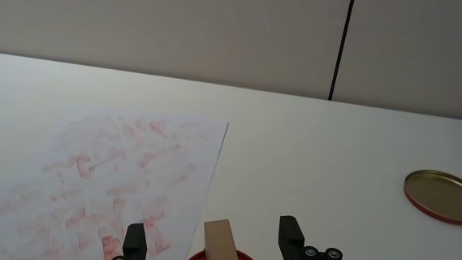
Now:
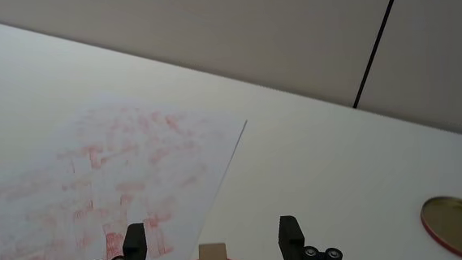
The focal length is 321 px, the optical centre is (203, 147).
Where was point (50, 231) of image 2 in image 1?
[44, 240]
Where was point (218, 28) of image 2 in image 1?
[194, 35]
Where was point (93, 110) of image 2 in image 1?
[77, 123]
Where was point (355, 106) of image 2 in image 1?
[330, 98]
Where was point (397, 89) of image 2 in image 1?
[367, 79]
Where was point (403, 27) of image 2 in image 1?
[366, 19]
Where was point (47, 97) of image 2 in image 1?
[28, 114]
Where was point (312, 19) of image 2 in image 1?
[281, 18]
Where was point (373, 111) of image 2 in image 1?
[347, 102]
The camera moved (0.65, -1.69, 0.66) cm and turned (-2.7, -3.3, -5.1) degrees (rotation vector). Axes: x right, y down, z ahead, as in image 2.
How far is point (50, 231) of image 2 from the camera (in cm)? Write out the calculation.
Match in image 1: (44, 240)
Lens distortion: small
Without the rotation = (44, 240) rotated by (2.7, 3.3, 5.1) degrees = (61, 209)
Disparity in y = 209 - 231 = -22 px
Pixels from centre = 209 - 147 = 62 px
Depth = (focal length * move down - pixels from centre * move ahead) / disparity = (321 * (-1.69) - 62 * 0.66) / (-22) = (-542.49 - 40.92) / (-22) = -583.41 / (-22) = 26.5 cm
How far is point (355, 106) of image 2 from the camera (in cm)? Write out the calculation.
Match in image 1: (330, 98)
Lens distortion: small
Without the rotation = (330, 98) rotated by (2.7, 3.3, 5.1) degrees = (358, 94)
Disparity in y = 94 - 106 = -12 px
Pixels from centre = 94 - 147 = -53 px
Depth = (focal length * move down - pixels from centre * move ahead) / disparity = (321 * (-1.69) - (-53) * 0.66) / (-12) = (-542.49 - (-34.98)) / (-12) = -507.51 / (-12) = 42.3 cm
